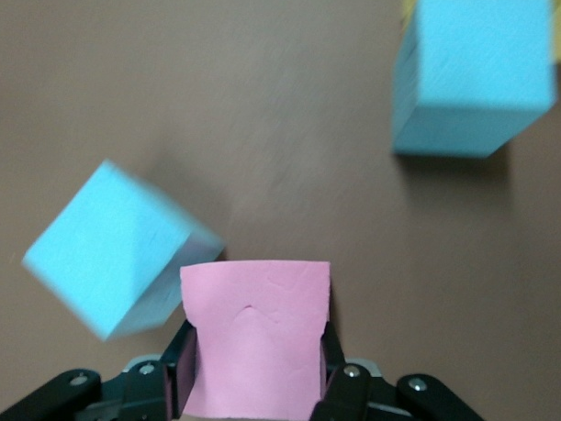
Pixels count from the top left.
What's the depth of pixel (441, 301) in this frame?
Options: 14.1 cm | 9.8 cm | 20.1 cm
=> 20.1 cm
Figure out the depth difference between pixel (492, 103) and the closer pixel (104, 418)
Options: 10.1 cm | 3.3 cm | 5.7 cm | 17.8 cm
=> 5.7 cm
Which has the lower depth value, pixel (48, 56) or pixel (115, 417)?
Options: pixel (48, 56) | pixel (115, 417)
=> pixel (115, 417)
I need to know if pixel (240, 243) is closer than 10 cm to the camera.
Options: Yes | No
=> No
